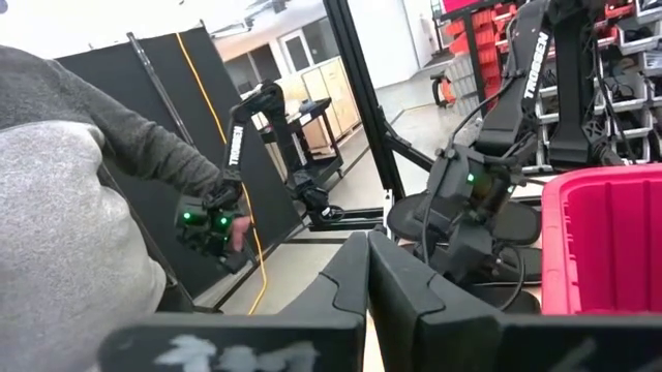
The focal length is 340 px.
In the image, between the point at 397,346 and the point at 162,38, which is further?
the point at 162,38

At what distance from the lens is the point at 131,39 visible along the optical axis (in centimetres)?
214.5

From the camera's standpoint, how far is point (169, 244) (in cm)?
243.1

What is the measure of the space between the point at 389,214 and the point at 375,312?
670mm

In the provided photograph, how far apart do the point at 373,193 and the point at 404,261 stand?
304.6cm

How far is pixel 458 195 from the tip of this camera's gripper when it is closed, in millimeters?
363

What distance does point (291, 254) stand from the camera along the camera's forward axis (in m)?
2.777

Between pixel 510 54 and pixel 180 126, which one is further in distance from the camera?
pixel 180 126

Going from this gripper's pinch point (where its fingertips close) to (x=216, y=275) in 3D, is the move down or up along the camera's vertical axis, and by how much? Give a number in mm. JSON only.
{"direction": "down", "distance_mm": 672}

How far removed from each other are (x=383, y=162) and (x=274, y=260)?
7.244 ft

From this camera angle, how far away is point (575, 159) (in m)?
0.562

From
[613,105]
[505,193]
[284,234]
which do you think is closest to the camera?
[505,193]

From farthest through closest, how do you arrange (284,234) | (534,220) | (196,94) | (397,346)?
(284,234) → (196,94) → (534,220) → (397,346)

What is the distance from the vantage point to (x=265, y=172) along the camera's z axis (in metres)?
2.959

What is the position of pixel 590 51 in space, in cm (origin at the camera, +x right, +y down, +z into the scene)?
(40.3, -21.7, 52.0)

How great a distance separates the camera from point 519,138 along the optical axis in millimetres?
452

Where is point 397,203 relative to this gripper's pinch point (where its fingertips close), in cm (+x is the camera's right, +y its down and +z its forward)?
(13.5, 1.3, 64.5)

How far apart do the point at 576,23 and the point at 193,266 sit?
8.643ft

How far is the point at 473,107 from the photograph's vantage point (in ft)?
8.993

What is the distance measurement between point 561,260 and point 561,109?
0.384m

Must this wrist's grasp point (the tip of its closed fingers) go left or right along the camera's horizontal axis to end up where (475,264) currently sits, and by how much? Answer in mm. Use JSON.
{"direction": "right", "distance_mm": 189}

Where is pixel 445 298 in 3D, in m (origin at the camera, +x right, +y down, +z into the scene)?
(0.021, 0.020, 0.063)

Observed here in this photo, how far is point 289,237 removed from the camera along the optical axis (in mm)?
3068

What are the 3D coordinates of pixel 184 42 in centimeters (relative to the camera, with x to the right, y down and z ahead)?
(-106.9, -105.7, 240.4)

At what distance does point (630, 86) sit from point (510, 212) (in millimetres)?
1820

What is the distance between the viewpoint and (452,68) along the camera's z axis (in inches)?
106.61

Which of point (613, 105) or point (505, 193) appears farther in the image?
point (613, 105)
